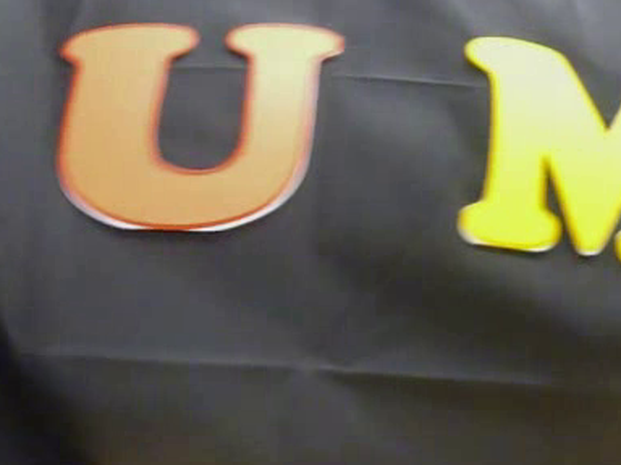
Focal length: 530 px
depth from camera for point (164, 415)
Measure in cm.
Roughly 50.2 centimeters.
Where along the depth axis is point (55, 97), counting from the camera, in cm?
That's 53.3 centimeters.
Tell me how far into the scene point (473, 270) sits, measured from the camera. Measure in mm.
It's 532 millimeters away.
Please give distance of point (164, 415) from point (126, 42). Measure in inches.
approx 19.2 inches
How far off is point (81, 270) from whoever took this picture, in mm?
Close to 505 millimeters.
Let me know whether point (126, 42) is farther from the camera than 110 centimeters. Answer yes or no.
No.
